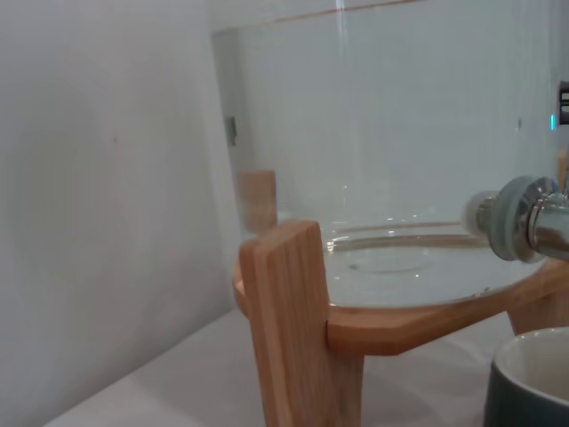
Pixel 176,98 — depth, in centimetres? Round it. From the viewpoint of this photo, pixel 176,98 is 42 centimetres away.
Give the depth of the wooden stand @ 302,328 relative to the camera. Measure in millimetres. The wooden stand @ 302,328 appears at a camera distance of 200 millimetres.
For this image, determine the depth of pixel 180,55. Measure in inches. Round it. Pixel 180,55 lies at roughly 16 inches from the camera.
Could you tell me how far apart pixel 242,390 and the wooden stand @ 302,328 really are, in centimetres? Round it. The distance from pixel 242,390 to the wooden stand @ 302,328 is 17 centimetres.
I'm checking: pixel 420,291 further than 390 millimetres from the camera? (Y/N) N
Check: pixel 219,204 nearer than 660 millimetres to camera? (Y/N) Y
